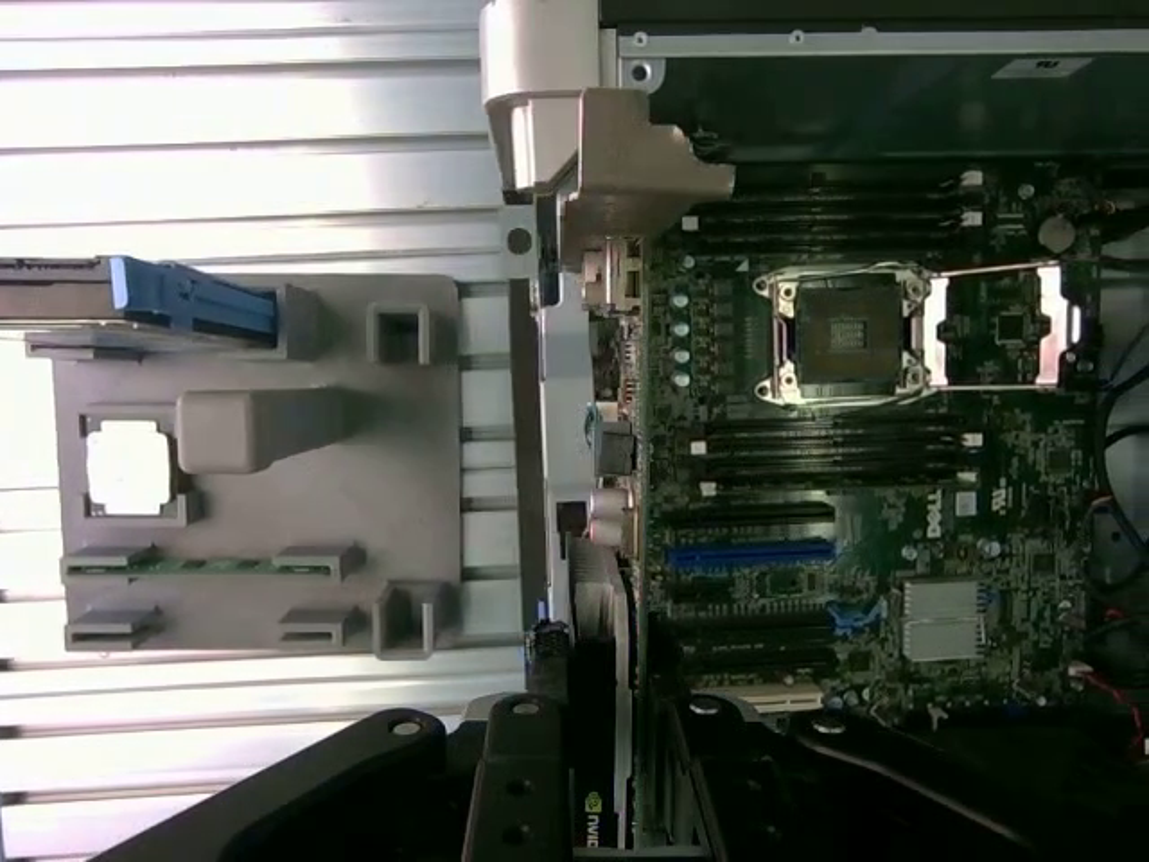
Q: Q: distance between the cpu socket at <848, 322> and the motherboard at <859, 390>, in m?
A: 0.037 metres
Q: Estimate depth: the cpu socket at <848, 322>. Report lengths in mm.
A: 377 millimetres
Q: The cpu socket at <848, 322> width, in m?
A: 0.079 metres
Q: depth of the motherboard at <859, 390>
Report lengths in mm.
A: 381 millimetres
